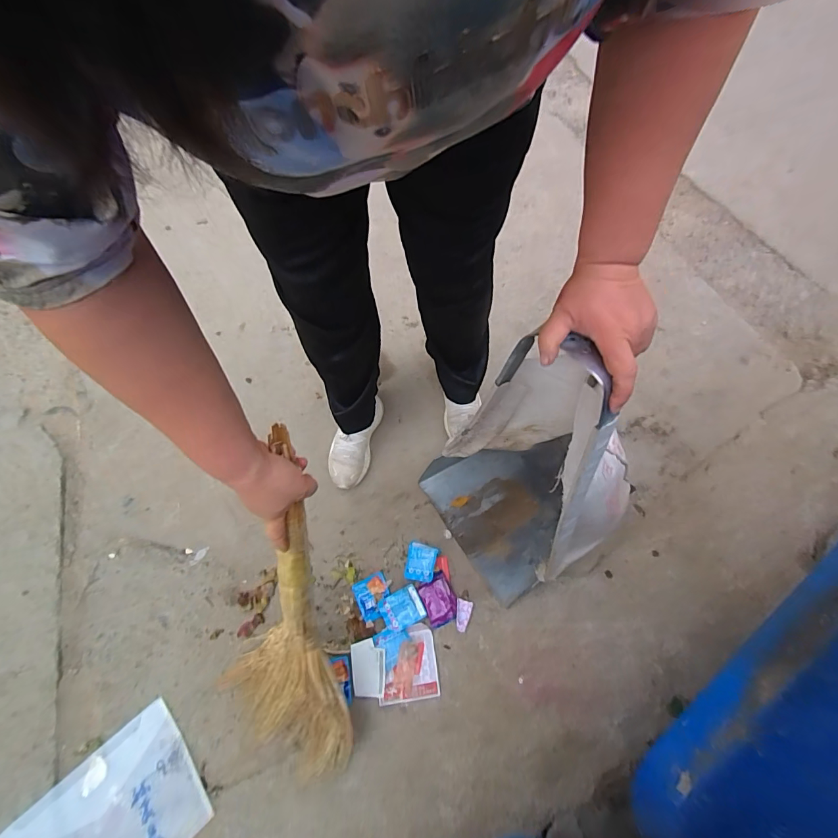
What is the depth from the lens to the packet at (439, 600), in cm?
83.5
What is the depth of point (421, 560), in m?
0.86
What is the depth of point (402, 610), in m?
0.83
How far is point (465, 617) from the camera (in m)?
0.81
